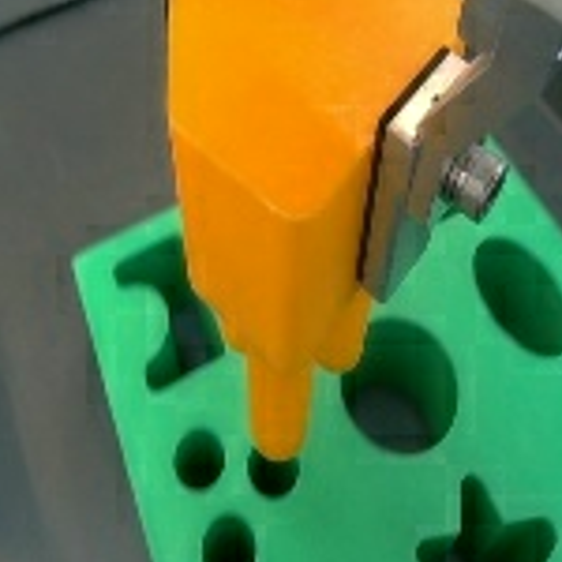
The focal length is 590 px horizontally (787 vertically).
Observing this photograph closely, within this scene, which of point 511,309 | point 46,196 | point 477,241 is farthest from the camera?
point 46,196

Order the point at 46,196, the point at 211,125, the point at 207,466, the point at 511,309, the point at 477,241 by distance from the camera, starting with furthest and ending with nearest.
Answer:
the point at 46,196 → the point at 511,309 → the point at 477,241 → the point at 207,466 → the point at 211,125

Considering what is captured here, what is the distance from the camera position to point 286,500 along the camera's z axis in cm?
23.9

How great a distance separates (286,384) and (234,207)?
0.05 meters

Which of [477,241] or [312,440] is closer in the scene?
[312,440]

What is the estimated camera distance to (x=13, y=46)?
44.5 centimetres

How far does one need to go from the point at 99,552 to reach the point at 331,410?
0.12m

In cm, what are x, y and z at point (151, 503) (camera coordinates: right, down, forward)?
(-5.3, 6.9, 23.8)

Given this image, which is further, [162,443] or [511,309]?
[511,309]

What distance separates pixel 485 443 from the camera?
251 millimetres

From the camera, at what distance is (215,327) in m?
0.33

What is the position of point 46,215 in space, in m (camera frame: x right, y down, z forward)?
(-0.151, -0.032, 0.370)

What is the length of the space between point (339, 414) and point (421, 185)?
0.16 meters

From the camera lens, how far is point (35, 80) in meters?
0.43

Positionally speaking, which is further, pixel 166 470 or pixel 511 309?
pixel 511 309

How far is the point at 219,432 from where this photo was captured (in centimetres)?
25.2

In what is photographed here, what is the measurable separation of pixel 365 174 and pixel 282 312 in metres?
0.03

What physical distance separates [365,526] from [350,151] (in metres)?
0.16

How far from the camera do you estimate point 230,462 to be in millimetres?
247

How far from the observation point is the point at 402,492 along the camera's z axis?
0.24 m

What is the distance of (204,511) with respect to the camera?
237mm

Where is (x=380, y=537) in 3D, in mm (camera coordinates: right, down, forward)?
(39, 76, 233)

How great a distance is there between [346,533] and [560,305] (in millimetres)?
139
